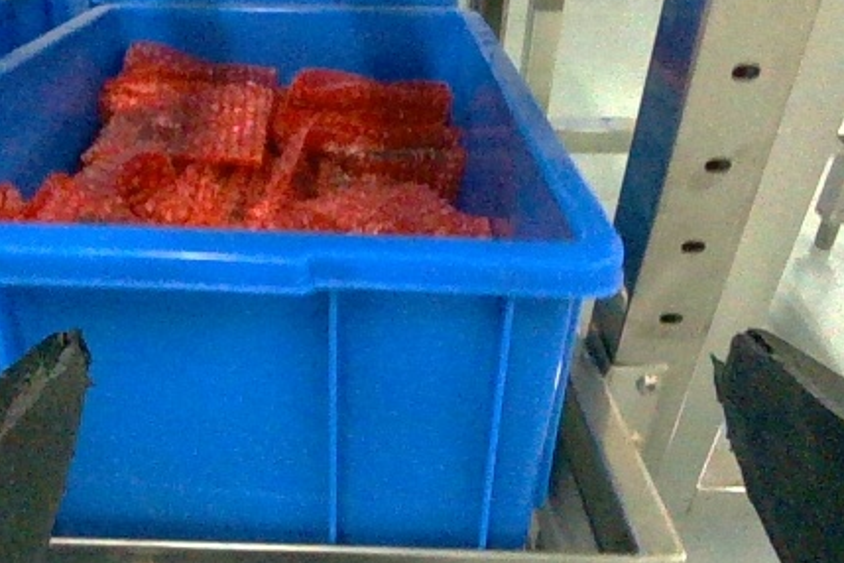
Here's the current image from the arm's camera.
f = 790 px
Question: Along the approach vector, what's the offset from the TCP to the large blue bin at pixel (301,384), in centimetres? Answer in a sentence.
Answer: In the pointing direction, the distance still to close between the jaws and the large blue bin at pixel (301,384) is 15.5 centimetres.

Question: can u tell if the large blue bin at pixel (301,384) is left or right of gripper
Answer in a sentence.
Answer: With respect to the fingers, the large blue bin at pixel (301,384) is located on the left.

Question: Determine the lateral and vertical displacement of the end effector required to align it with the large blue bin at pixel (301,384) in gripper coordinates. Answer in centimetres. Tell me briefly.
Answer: It's 2.1 centimetres left and 16.1 centimetres down.

